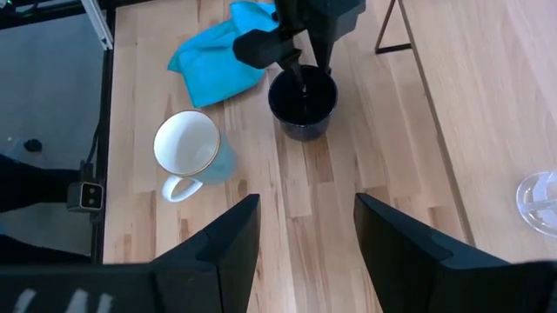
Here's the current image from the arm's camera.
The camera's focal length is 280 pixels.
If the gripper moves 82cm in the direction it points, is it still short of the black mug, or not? No
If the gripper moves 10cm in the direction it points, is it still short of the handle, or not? Yes
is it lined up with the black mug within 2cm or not No
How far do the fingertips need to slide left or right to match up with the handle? Close to 16.7cm left.
